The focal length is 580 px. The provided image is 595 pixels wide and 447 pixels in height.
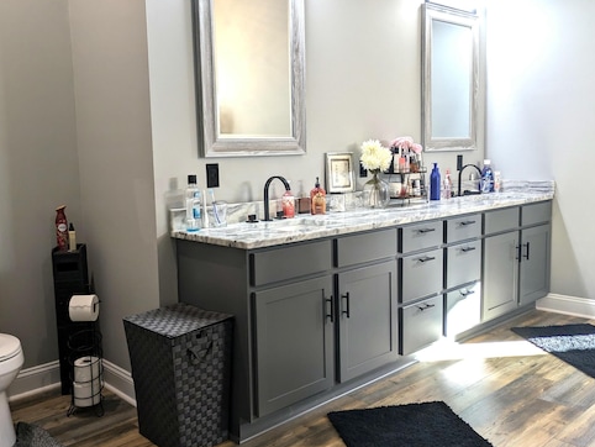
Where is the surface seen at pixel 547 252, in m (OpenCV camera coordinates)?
(1.75, 0.20, 4.17)

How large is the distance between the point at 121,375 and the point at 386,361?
4.34ft

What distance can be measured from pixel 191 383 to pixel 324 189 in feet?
4.74

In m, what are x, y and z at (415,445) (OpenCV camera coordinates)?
(0.47, 0.88, 2.34)

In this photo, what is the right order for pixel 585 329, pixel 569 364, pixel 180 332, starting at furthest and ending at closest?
pixel 585 329
pixel 569 364
pixel 180 332

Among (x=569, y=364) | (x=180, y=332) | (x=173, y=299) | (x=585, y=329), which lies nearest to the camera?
(x=180, y=332)

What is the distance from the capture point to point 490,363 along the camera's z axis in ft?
10.6

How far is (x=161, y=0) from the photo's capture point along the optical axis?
251 centimetres

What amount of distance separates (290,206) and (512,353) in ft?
5.11

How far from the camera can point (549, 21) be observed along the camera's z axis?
408 centimetres

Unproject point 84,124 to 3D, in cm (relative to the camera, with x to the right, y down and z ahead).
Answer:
(-109, -51, 292)

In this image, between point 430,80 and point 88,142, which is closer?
point 88,142

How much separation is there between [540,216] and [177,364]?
290 cm

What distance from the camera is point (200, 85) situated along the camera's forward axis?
2663mm

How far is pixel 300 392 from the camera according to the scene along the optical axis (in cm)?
249

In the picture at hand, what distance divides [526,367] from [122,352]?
6.95 ft

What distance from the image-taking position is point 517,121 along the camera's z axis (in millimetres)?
4322

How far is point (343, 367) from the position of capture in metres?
2.68

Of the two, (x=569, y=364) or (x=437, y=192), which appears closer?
(x=569, y=364)

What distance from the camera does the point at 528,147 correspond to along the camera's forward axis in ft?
14.0

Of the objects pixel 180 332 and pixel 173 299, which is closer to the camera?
pixel 180 332

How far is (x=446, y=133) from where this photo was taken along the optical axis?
4116 mm

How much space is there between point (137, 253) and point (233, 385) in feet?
2.56
